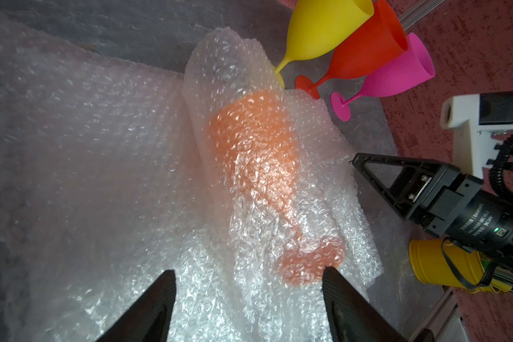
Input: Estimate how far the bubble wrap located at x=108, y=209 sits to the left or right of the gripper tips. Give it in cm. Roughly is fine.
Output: Left by 11 centimetres.
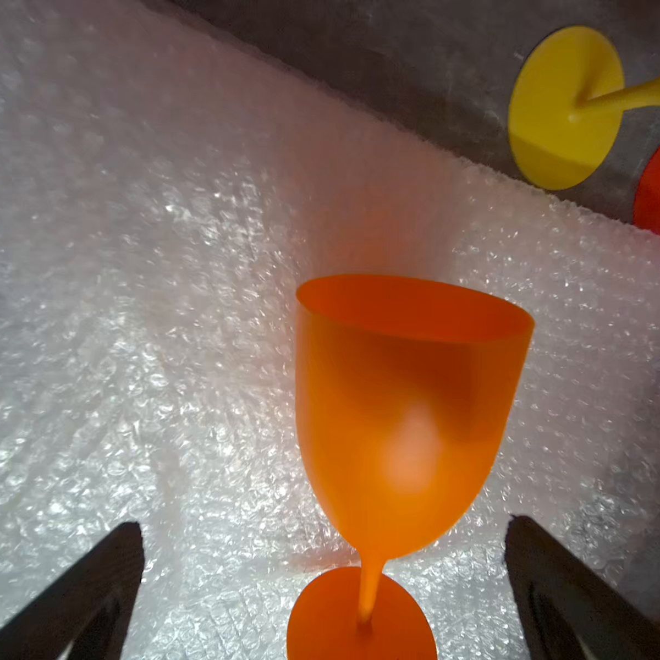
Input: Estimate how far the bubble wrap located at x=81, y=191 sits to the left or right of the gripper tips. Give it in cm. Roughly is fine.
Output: Left by 9 centimetres.
